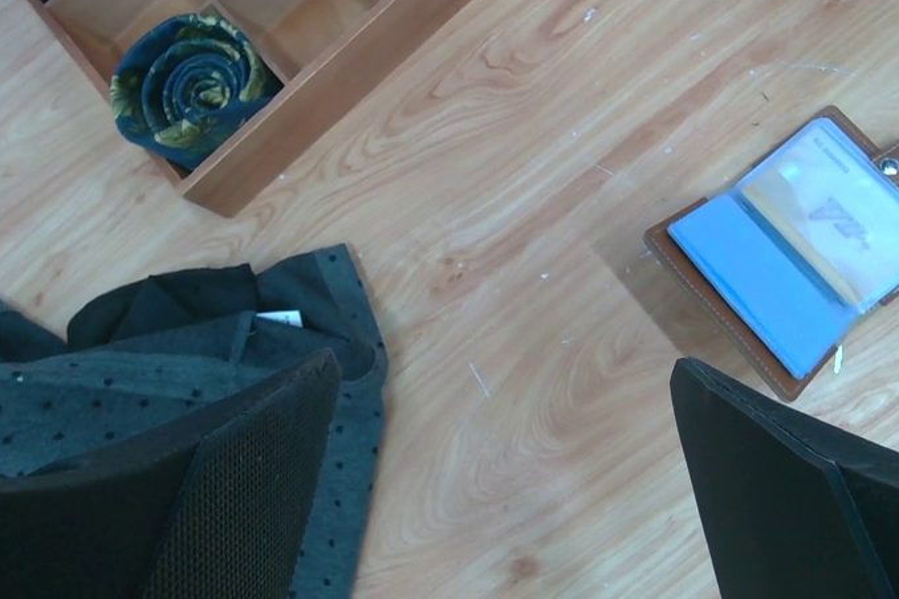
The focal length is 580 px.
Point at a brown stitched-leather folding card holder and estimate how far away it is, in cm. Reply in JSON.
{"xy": [804, 247], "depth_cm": 30.5}
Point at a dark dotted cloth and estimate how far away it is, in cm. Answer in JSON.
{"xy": [41, 399], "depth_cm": 29.3}
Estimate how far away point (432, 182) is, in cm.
35.6
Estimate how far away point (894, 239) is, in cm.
29.6
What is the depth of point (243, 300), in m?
0.32
